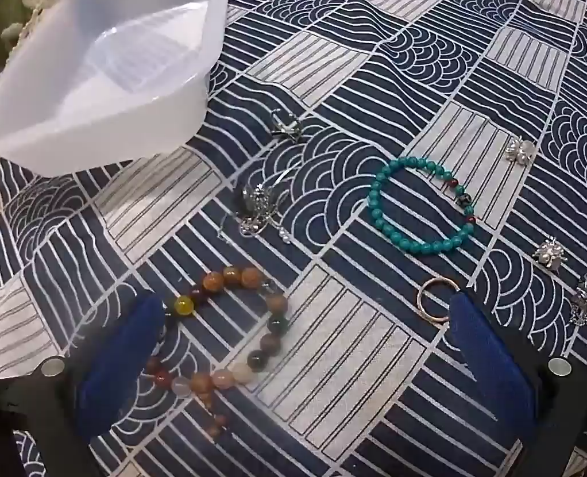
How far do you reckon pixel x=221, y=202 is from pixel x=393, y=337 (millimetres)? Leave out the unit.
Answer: 121
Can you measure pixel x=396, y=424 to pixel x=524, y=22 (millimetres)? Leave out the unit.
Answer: 376
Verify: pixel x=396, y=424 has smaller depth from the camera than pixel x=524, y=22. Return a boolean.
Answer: true
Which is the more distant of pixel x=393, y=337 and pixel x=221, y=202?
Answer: pixel x=221, y=202
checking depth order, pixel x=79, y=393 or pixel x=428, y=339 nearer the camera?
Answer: pixel x=79, y=393
